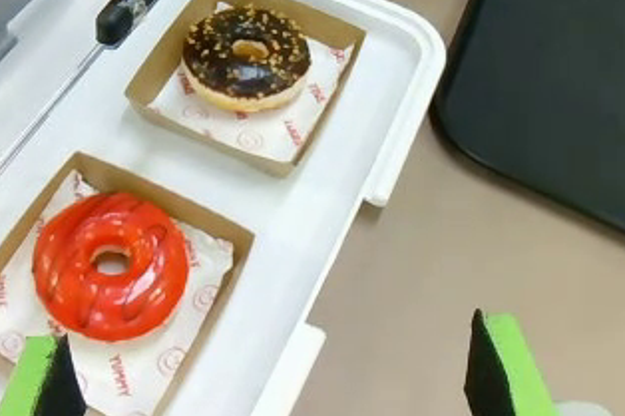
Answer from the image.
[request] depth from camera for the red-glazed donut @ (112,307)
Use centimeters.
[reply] ~39.7 cm.
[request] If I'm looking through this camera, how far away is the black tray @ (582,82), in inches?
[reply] ~22.6 in.
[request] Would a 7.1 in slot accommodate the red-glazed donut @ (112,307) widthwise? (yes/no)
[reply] Yes.
